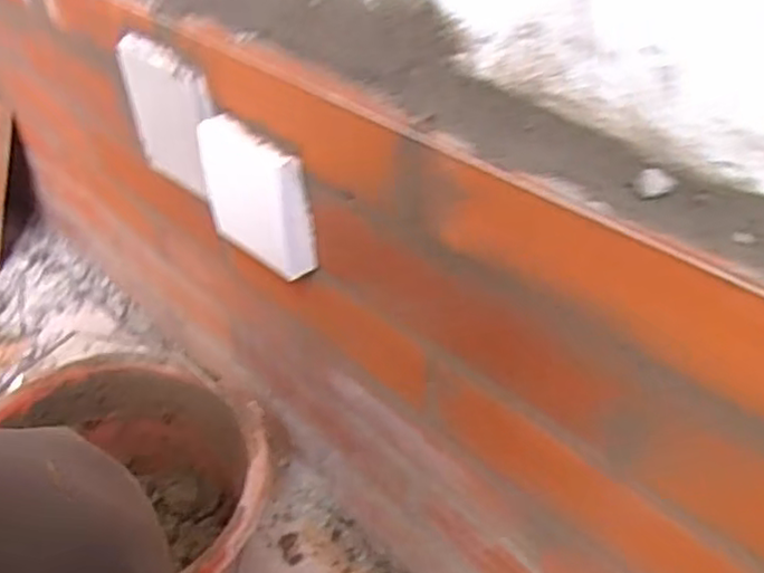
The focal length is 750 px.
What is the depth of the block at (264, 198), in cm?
50.7
